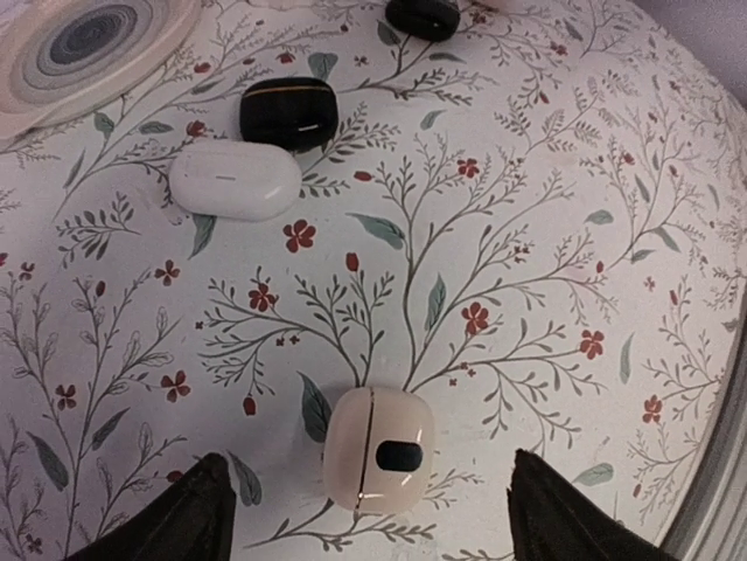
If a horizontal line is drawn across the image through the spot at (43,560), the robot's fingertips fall above it.
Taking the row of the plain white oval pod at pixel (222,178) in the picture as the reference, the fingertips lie below it.
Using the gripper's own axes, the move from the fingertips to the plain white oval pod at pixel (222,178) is 69 millimeters left, 54 millimeters up and 111 millimeters forward.
